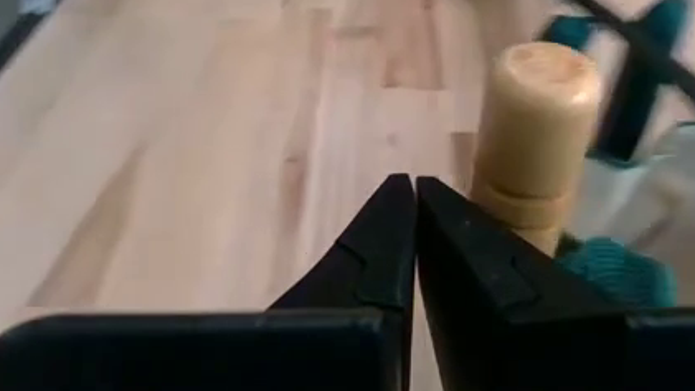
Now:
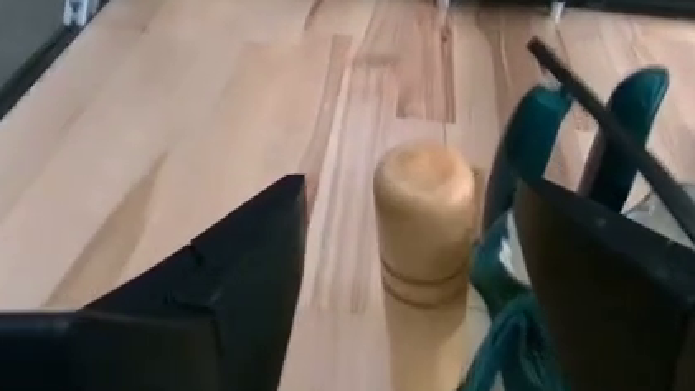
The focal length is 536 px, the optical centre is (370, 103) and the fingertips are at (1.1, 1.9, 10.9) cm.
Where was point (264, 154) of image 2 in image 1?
[250, 133]
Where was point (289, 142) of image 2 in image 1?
[275, 120]
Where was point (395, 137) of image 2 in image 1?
[383, 108]
